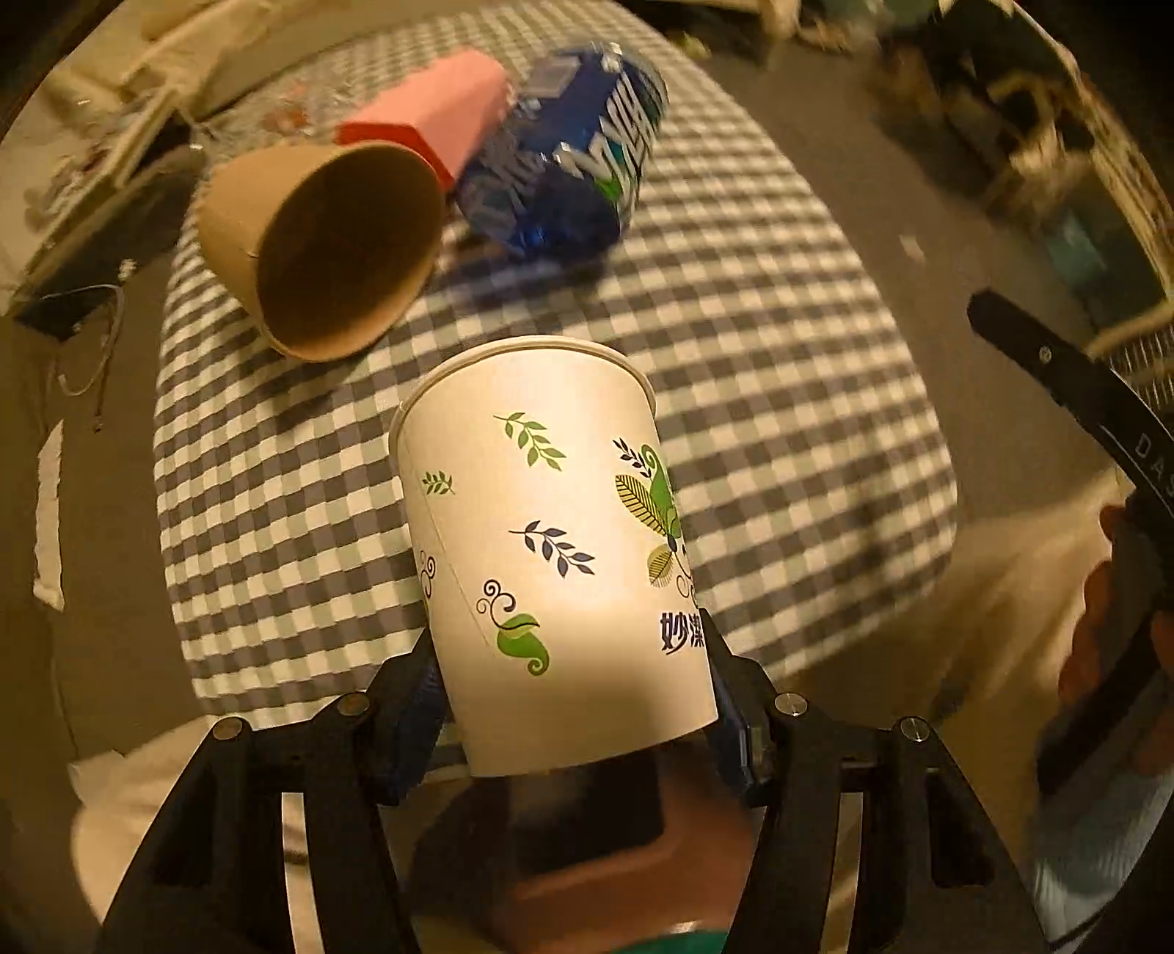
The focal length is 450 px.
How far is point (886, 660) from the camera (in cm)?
15.4
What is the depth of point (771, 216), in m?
0.184
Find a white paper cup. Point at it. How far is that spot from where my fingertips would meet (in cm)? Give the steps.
Where the fingertips would meet: at (569, 619), depth ≈ 13.1 cm
White paper cup: at (556, 577), depth ≈ 7.6 cm
Ahead = object depth − fingertip depth = 7.6 − 13.1 = -5.5 cm
Right of the fingertips ≈ -0.2 cm
Down from the fingertips ≈ -2.2 cm
Distance = √(ahead² + right² + down²) = √((-5.5)² + (-0.2)² + (-2.2)²) = 5.9 cm
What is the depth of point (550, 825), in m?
0.145
